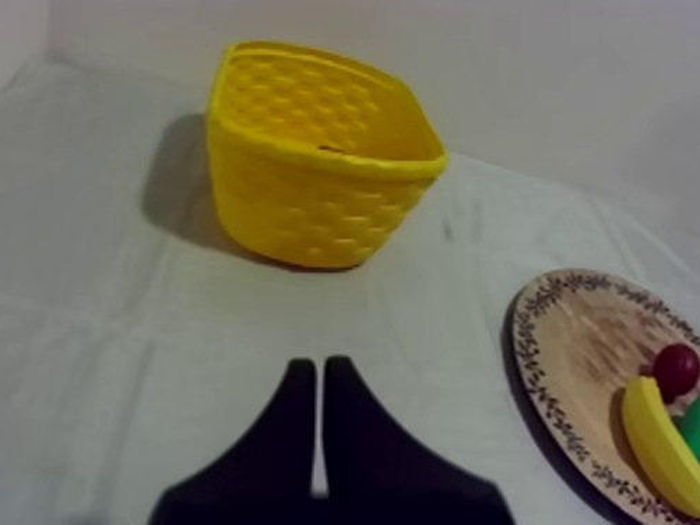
* **camera-to-spot at pixel x=595, y=478 distance:** 0.34 m
* **depth separation the spot at pixel x=2, y=271 to the spot at pixel x=685, y=300:** 0.28 m
* **which nearer the spot at pixel x=38, y=162 vs the spot at pixel x=92, y=316:** The spot at pixel x=92, y=316
* **the spot at pixel x=273, y=198 depth value:** 0.39 m
* **measured depth of the spot at pixel x=16, y=460:** 0.24 m
* **direct distance the spot at pixel x=273, y=198–the spot at pixel x=38, y=162:** 0.25 m
* **the spot at pixel x=685, y=300 ↔ the spot at pixel x=595, y=478 distance:** 0.39 m
